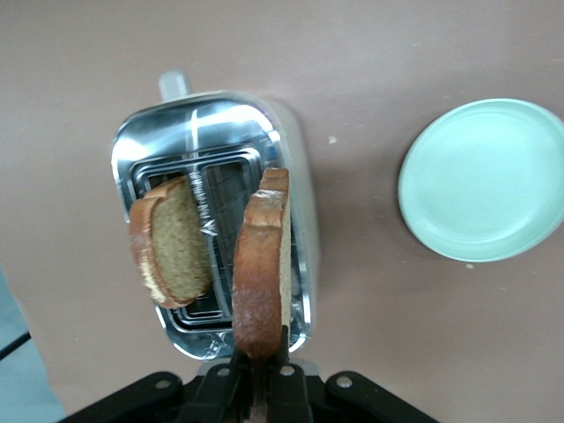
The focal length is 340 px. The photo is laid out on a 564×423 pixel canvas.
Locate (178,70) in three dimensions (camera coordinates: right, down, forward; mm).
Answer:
(-136, -185, 433)

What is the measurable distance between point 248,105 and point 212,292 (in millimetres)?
169

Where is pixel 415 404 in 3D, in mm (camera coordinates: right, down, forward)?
(207, 299, 536)

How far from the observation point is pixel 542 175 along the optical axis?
40.5 centimetres

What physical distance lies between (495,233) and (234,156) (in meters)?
0.358

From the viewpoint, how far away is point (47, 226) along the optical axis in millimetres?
526

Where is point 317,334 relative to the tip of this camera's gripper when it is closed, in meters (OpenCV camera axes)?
(0.061, 0.120, 0.357)

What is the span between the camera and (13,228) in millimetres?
535

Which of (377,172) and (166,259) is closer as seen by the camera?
(166,259)

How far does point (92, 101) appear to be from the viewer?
1.508ft

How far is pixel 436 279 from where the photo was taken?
0.473m

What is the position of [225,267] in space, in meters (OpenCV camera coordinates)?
(-0.053, 0.046, 0.303)

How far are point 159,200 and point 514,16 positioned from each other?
421mm

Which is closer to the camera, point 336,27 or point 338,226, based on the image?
point 336,27

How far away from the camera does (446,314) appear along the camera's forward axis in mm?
485

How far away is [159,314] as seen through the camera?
31.9 centimetres

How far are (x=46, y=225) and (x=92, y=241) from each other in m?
0.079

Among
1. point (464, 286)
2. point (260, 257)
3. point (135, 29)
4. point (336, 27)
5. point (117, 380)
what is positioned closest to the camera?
point (260, 257)

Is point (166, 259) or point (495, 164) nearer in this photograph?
point (166, 259)

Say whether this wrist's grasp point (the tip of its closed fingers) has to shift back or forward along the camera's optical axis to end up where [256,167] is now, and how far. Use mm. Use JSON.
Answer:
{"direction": "forward", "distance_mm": 109}

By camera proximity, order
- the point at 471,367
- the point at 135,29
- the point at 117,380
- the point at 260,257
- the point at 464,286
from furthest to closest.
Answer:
the point at 117,380 → the point at 471,367 → the point at 464,286 → the point at 135,29 → the point at 260,257

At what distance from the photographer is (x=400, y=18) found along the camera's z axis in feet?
1.269

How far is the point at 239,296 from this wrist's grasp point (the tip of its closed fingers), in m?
0.050

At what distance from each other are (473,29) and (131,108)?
430 millimetres

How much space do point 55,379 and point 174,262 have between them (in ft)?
1.749

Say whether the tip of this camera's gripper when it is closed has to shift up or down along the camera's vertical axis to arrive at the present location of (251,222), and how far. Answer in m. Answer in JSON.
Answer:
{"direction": "up", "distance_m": 0.059}

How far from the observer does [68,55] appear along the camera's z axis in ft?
1.462
